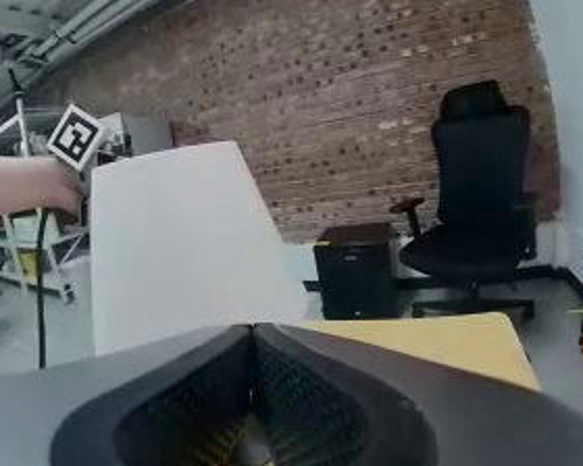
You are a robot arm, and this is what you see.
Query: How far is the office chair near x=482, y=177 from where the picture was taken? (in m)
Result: 1.42
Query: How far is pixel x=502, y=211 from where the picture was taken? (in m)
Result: 1.38
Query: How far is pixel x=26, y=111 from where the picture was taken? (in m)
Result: 2.15
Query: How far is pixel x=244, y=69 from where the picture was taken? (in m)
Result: 1.98
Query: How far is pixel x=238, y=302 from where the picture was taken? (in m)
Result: 0.23
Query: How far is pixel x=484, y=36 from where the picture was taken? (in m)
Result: 1.46
